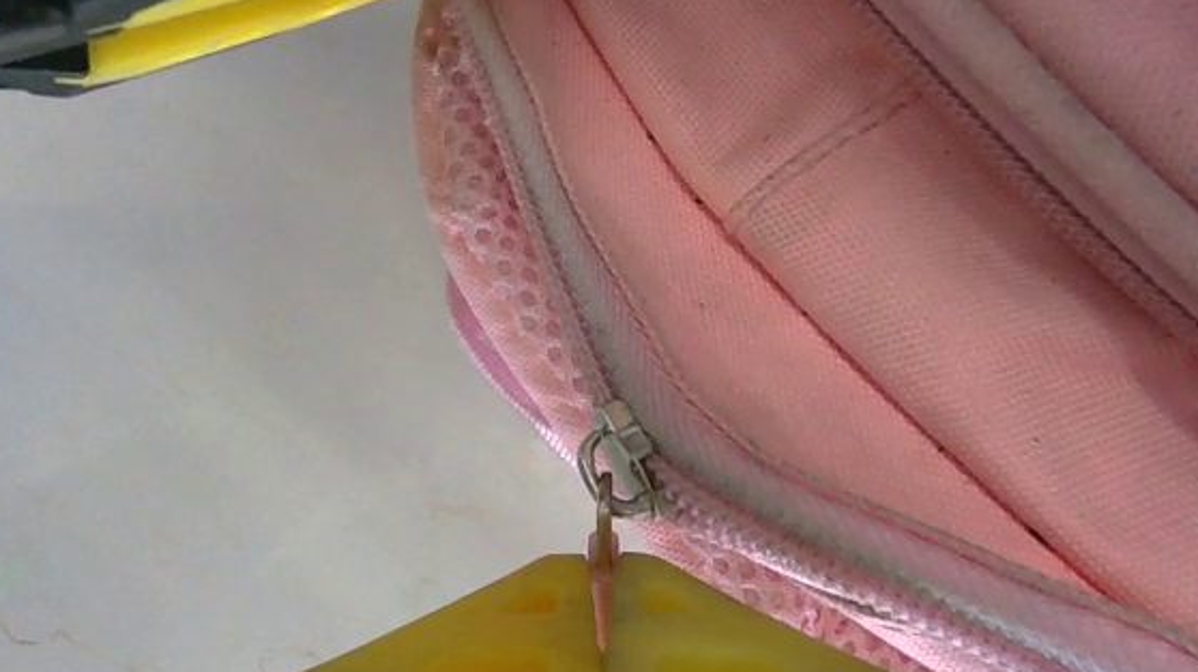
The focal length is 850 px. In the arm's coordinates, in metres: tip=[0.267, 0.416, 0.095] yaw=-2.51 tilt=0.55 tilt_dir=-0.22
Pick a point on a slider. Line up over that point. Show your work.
Slider: pixel (615, 464)
Spot straight below the gripper: (654, 550)
Offset right in the picture ≈ -0.004 m
Offset up in the picture ≈ 0.012 m
Picture right, in the arm's axes = (cos(yaw), sin(yaw)) = (cos(-2.51), sin(-2.51)) = (-0.807, -0.590)
Picture up, in the arm's axes = (-sin(yaw), cos(yaw)) = (0.590, -0.807)
Move = offset right × picture right + offset up × picture up = -0.004 × (-0.807, -0.590) + 0.012 × (0.590, -0.807) = (0.010, -0.007) m
Target = tip + move = (0.267, 0.416) + (0.010, -0.007) = (0.277, 0.409) m
Length of the move = √(0.010² + (-0.007)²) = 0.012 m
Lined up before moving (within 0.02 m)? 0.012 < 0.02, so yes
